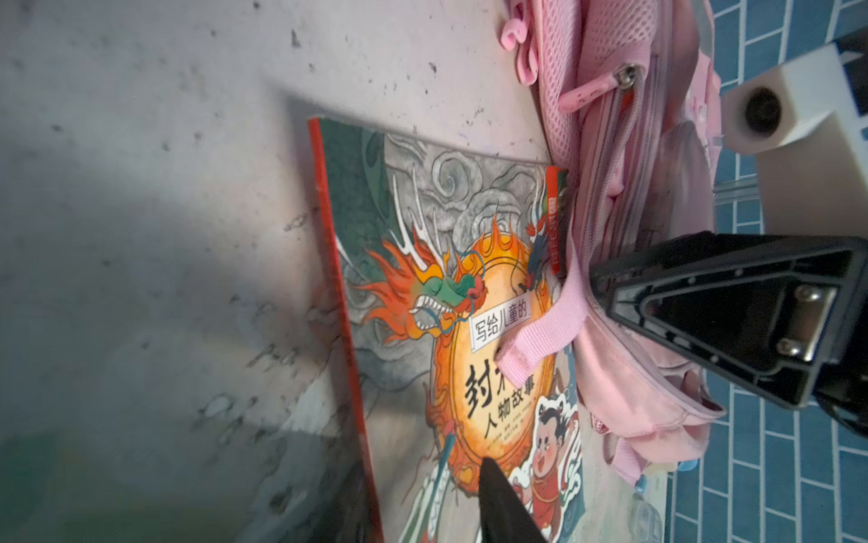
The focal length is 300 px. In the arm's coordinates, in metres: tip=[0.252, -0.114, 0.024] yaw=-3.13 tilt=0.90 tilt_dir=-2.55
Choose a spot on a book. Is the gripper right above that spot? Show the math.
Book: pixel (441, 221)
Going straight down, the gripper lands at: (397, 460)
Error right in the picture: about 0.020 m
Error up in the picture: about 0.076 m
Picture right, in the arm's axes = (cos(yaw), sin(yaw)) = (cos(-3.13), sin(-3.13)) = (-1.000, -0.012)
Picture up, in the arm's axes = (-sin(yaw), cos(yaw)) = (0.012, -1.000)
Move = error right * picture right + error up * picture up = 0.020 * (-1.000, -0.012) + 0.076 * (0.012, -1.000) = (-0.019, -0.076) m
Goal = tip + move = (0.252, -0.114) + (-0.019, -0.076) = (0.233, -0.190) m
Length of the move = sqrt((-0.019)^2 + (-0.076)^2) = 0.078 m
Lined up (within 0.02 m)? 0.078 >= 0.02, so no
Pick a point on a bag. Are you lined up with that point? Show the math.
Bag: pixel (631, 127)
Going straight down, the gripper lands at: (397, 460)
Error right in the picture: about 0.122 m
Error up in the picture: about 0.131 m
Picture right, in the arm's axes = (cos(yaw), sin(yaw)) = (cos(-3.13), sin(-3.13)) = (-1.000, -0.012)
Picture up, in the arm's axes = (-sin(yaw), cos(yaw)) = (0.012, -1.000)
Move = error right * picture right + error up * picture up = 0.122 * (-1.000, -0.012) + 0.131 * (0.012, -1.000) = (-0.120, -0.132) m
Goal = tip + move = (0.252, -0.114) + (-0.120, -0.132) = (0.132, -0.246) m
Length of the move = sqrt((-0.120)^2 + (-0.132)^2) = 0.178 m
Lined up (within 0.02 m)? 0.178 >= 0.02, so no
